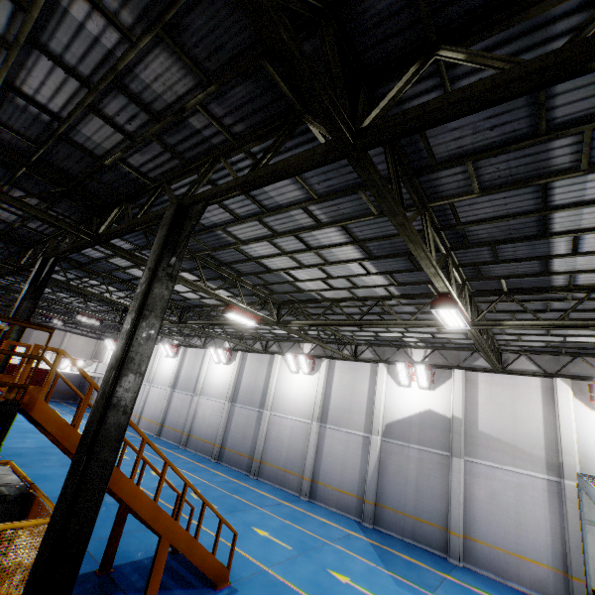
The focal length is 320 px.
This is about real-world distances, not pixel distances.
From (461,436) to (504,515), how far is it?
3.10m

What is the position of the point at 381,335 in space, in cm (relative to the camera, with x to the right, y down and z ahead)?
(451, 203, 1702)

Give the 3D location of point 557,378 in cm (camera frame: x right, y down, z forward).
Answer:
(1105, 341, 1339)

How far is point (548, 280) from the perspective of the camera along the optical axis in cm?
816

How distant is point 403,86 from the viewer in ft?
11.9

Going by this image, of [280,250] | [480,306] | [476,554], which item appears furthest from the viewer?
[476,554]

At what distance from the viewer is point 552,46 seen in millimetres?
3384

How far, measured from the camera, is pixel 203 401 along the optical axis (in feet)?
86.3

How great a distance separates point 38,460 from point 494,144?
22353mm

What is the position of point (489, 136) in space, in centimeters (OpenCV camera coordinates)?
(281, -237, 457)

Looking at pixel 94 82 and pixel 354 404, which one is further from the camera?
pixel 354 404

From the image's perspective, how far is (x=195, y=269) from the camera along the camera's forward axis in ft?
40.3

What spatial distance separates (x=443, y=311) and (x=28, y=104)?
9.41 m

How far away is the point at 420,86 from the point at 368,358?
54.3 ft

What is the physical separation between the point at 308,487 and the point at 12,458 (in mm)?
15070

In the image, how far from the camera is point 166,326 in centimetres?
2813

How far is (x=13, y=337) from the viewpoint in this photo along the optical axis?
32.4ft

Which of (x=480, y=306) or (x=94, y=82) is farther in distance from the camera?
(x=480, y=306)

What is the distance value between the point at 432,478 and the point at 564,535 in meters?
4.79

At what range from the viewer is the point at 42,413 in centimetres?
595

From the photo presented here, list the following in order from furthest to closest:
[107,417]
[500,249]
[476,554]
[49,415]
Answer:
1. [476,554]
2. [500,249]
3. [49,415]
4. [107,417]

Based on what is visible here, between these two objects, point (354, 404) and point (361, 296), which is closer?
point (361, 296)

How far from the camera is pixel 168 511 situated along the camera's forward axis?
13160mm
